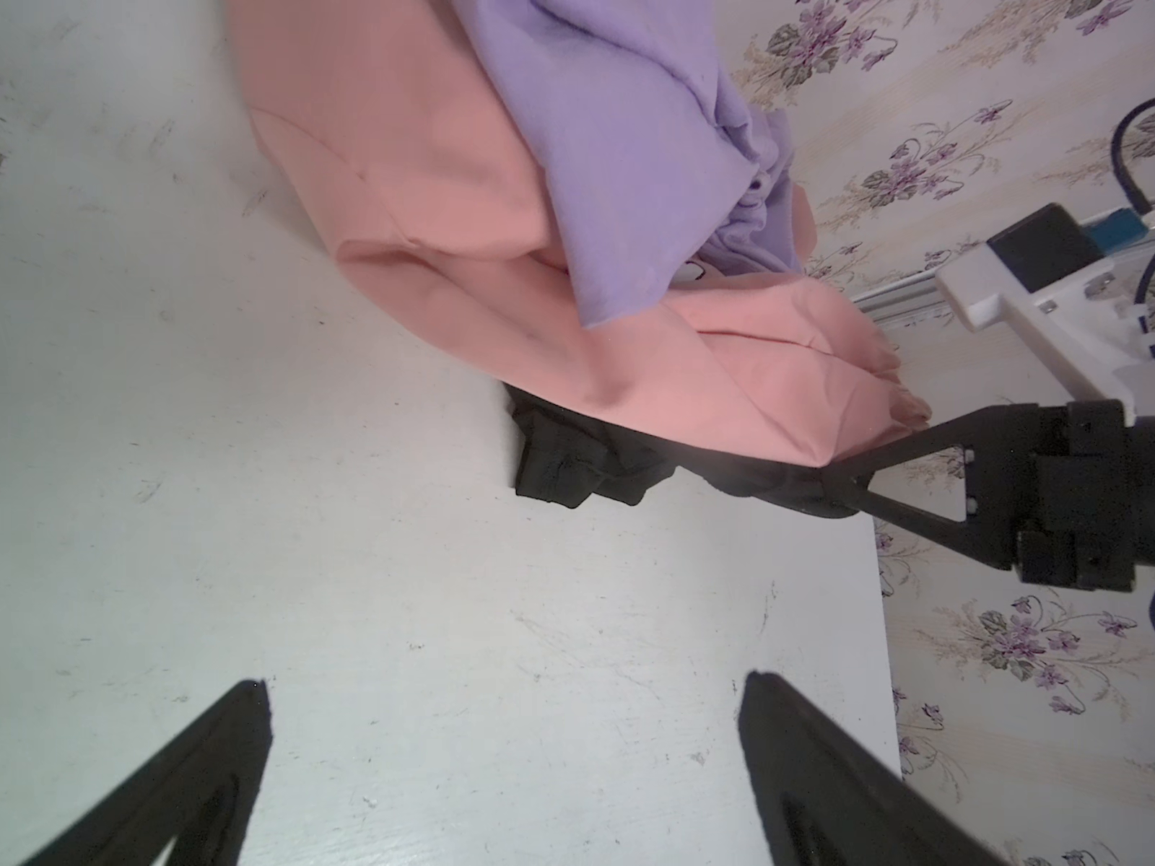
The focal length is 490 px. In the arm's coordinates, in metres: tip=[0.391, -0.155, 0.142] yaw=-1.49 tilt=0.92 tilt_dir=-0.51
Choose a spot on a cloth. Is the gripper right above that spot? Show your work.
Cloth: at (584, 455)
Spot straight below the gripper: (309, 633)
Gap right in the picture: about 0.138 m
Gap up in the picture: about 0.081 m
Picture right, in the arm's axes = (cos(yaw), sin(yaw)) = (cos(-1.49), sin(-1.49)) = (0.081, -0.997)
Picture up, in the arm's axes = (-sin(yaw), cos(yaw)) = (0.997, 0.081)
Move = gap right * picture right + gap up * picture up = 0.138 * (0.081, -0.997) + 0.081 * (0.997, 0.081) = (0.092, -0.131) m
Target = tip + move = (0.391, -0.155) + (0.092, -0.131) = (0.483, -0.286) m
Distance to move = sqrt(0.092^2 + (-0.131)^2) = 0.160 m
Lined up (within 0.02 m)? 0.160 >= 0.02, so no
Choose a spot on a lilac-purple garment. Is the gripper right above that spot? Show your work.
Lilac-purple garment: at (665, 160)
Spot straight below the gripper: (309, 633)
Gap right in the picture: about 0.089 m
Gap up in the picture: about 0.173 m
Picture right, in the arm's axes = (cos(yaw), sin(yaw)) = (cos(-1.49), sin(-1.49)) = (0.081, -0.997)
Picture up, in the arm's axes = (-sin(yaw), cos(yaw)) = (0.997, 0.081)
Move = gap right * picture right + gap up * picture up = 0.089 * (0.081, -0.997) + 0.173 * (0.997, 0.081) = (0.180, -0.075) m
Target = tip + move = (0.391, -0.155) + (0.180, -0.075) = (0.571, -0.230) m
Distance to move = sqrt(0.180^2 + (-0.075)^2) = 0.195 m
Lined up (within 0.02 m)? 0.195 >= 0.02, so no
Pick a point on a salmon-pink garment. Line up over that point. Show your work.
Salmon-pink garment: at (752, 368)
Spot straight below the gripper: (309, 633)
Gap right in the picture: about 0.158 m
Gap up in the picture: about 0.108 m
Picture right, in the arm's axes = (cos(yaw), sin(yaw)) = (cos(-1.49), sin(-1.49)) = (0.081, -0.997)
Picture up, in the arm's axes = (-sin(yaw), cos(yaw)) = (0.997, 0.081)
Move = gap right * picture right + gap up * picture up = 0.158 * (0.081, -0.997) + 0.108 * (0.997, 0.081) = (0.120, -0.149) m
Target = tip + move = (0.391, -0.155) + (0.120, -0.149) = (0.511, -0.304) m
Distance to move = sqrt(0.120^2 + (-0.149)^2) = 0.191 m
Lined up to begin with (within 0.02 m)? 0.191 >= 0.02, so no
